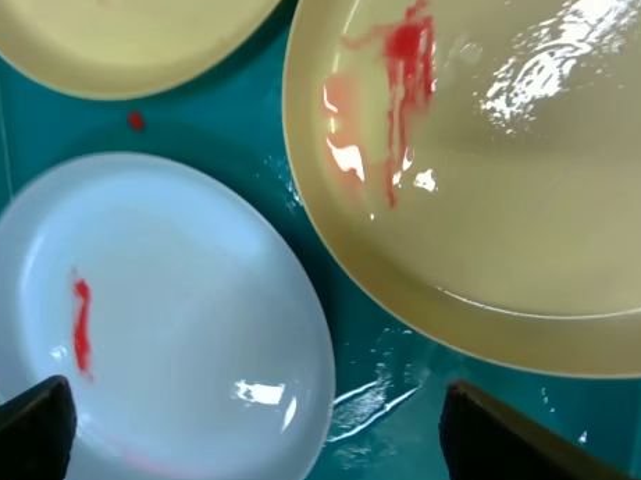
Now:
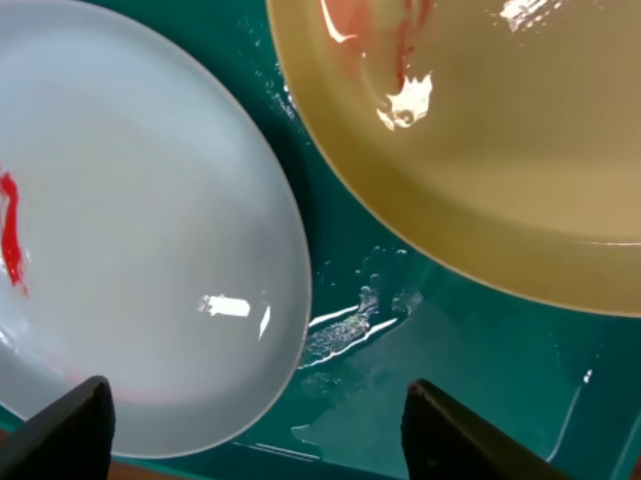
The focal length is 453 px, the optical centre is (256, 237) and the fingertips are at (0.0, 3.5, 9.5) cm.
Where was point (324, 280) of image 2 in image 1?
[345, 359]
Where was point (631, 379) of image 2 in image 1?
[617, 436]
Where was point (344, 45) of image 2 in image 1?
[346, 175]
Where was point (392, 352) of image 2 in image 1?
[410, 422]
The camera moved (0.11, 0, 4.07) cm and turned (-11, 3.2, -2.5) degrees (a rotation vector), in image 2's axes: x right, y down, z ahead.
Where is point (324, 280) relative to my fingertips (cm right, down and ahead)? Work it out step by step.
Same point in image 1: (345, 359)
Lens distortion: small
With the camera's turn undone = (345, 359) rotated by (11, -3.2, 2.5) degrees = (313, 272)
Parallax in x = 313 - 324 = -11 px
Pixels from centre = 313 - 256 = 57 px
Depth = (focal length × move right - pixels from centre × move ahead) / parallax = (453 × 0.11 - 57 × 4.07) / (-11) = (49.83 - 231.99) / (-11) = -182.16 / (-11) = 16.6 cm
Right of the camera = (x - centre x) × depth / focal length = (324 - 256) × 16.6 / 453 = 2.5 cm
Down from the camera = (y - centre y) × depth / focal length = (280 - 237) × 16.6 / 453 = 1.6 cm
From the fingertips = (right, down, depth) - fingertips = (2.5, 1.6, 16.6) - (0.0, 3.5, 9.5) = (2.5, -1.9, 7.1) cm
Is that point where the fingertips would close? no
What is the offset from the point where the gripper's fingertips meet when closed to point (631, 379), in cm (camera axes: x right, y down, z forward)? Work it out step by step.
Same point in image 1: (617, 436)
Lens distortion: small
With the camera's turn undone = (617, 436) rotated by (11, -3.2, 2.5) degrees = (551, 347)
Parallax in x = 551 - 631 = -80 px
Pixels from centre = 551 - 256 = 295 px
Depth = (focal length × move right - pixels from centre × move ahead) / parallax = (453 × 0.11 - 295 × 4.07) / (-80) = (49.83 - 1200.65) / (-80) = -1150.82 / (-80) = 14.4 cm
Right of the camera ≈ 12.1 cm
Down from the camera ≈ 4.6 cm
From the fingertips = (right, down, depth) - fingertips = (12.1, 4.6, 14.4) - (0.0, 3.5, 9.5) = (12.1, 1.1, 4.9) cm
Is that point where the fingertips would close? no
